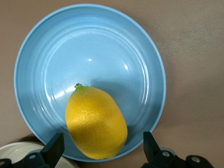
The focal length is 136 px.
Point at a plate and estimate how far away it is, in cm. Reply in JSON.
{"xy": [52, 49], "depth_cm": 18.7}
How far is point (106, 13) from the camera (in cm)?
15.7
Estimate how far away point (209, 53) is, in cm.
16.4
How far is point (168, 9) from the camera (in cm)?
16.6
